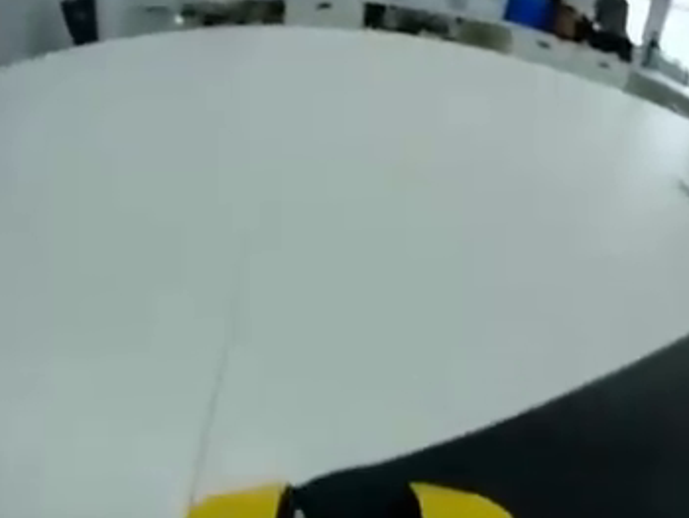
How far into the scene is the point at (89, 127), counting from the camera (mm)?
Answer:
Estimated at 345 mm.
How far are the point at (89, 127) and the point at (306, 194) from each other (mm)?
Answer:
Just about 264 mm.
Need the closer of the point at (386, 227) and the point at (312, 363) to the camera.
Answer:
It's the point at (312, 363).
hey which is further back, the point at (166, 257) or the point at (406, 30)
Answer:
The point at (406, 30) is farther.
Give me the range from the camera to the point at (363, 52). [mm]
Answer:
The camera is 616 mm from the point at (363, 52).
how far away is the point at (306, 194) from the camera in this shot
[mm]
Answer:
It's about 252 mm away.
